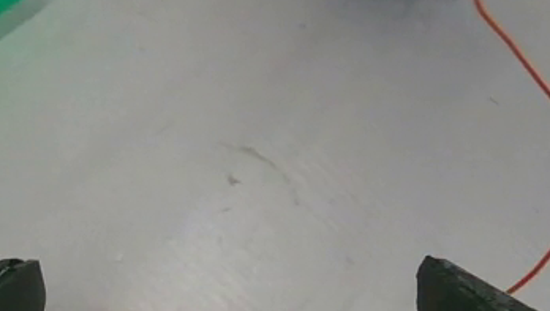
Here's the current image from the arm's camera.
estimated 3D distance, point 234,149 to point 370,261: 8 centimetres.
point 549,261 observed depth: 33 centimetres.
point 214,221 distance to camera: 29 centimetres.
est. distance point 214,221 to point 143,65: 8 centimetres.
